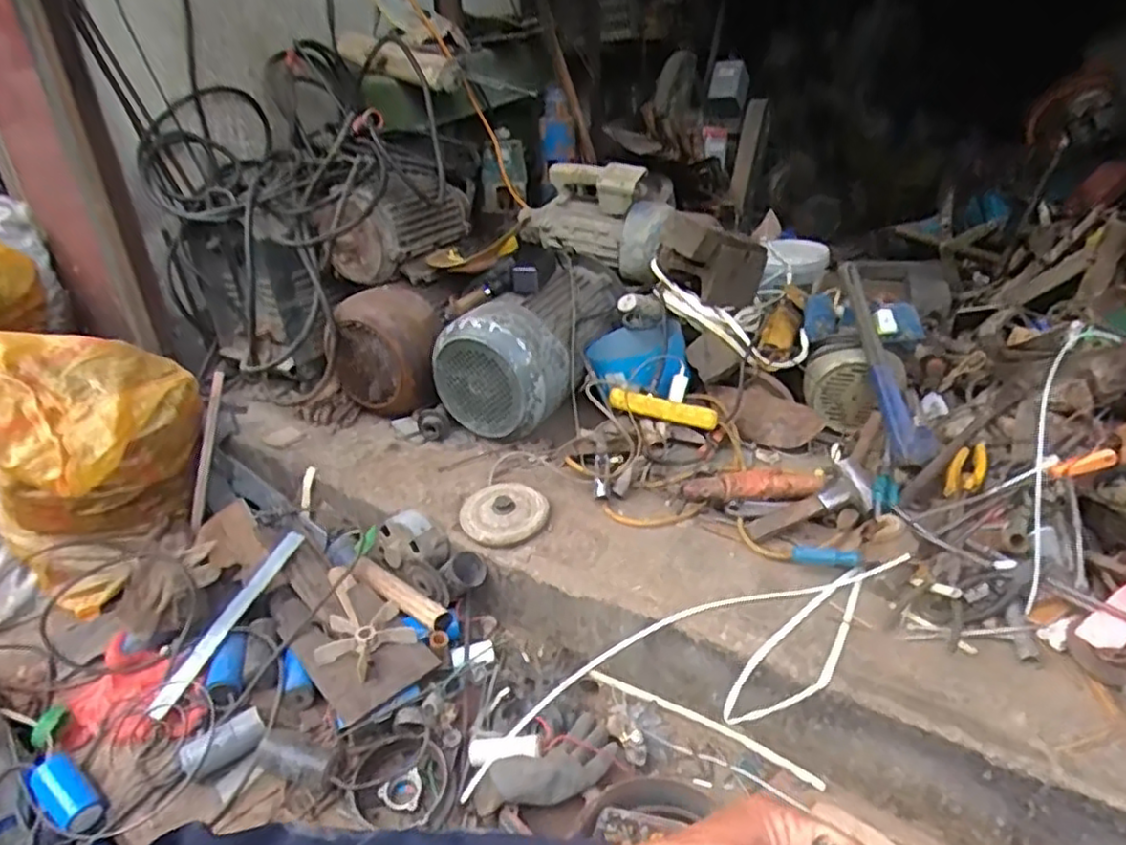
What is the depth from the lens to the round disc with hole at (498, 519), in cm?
114.8
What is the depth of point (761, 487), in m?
1.06
